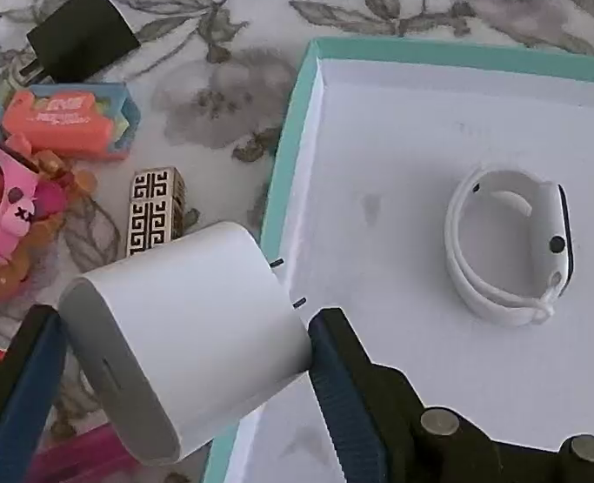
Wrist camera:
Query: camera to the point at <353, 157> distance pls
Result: 23.1 cm, roughly.
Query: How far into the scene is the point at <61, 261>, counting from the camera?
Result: It's 23.3 cm away.
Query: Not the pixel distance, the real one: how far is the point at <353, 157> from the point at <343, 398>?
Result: Somewhere around 14.9 cm.
